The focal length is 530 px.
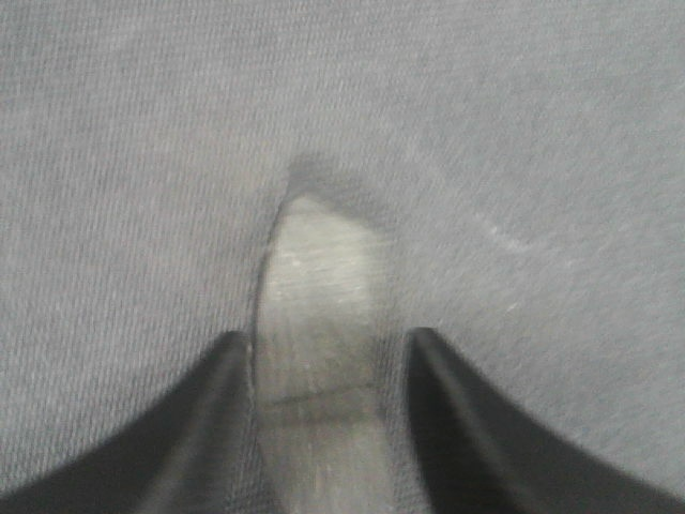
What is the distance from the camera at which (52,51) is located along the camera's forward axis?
153 millimetres

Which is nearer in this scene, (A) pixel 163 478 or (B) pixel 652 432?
(A) pixel 163 478

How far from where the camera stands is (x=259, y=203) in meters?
0.16

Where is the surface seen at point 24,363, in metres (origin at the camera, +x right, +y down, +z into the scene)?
(-0.084, 0.036, 0.147)

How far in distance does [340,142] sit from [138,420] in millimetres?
106

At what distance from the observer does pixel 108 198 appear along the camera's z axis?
0.15 metres

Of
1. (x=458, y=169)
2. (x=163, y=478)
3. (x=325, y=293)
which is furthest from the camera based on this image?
(x=458, y=169)

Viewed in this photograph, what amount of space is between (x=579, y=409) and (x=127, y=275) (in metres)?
0.15

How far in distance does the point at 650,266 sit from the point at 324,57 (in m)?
0.13

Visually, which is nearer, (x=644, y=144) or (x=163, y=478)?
(x=163, y=478)

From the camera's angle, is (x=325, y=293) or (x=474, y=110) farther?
(x=474, y=110)

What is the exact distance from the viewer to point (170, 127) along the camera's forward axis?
15.7 centimetres

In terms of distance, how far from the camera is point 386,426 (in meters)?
0.14

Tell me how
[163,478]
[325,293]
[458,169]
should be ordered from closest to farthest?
[163,478], [325,293], [458,169]

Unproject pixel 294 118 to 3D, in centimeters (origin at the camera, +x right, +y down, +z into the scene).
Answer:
(-1.1, -3.6, 16.3)

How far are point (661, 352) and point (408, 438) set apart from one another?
0.339 ft

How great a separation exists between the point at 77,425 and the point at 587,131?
183mm

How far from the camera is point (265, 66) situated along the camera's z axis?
0.532 ft

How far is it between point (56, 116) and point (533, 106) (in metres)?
0.15

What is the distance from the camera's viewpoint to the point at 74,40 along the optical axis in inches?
6.05

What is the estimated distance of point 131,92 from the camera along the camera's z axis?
0.15 metres

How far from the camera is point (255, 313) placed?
0.497ft

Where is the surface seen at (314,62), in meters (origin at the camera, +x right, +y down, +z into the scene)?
(-0.005, -0.054, 0.165)
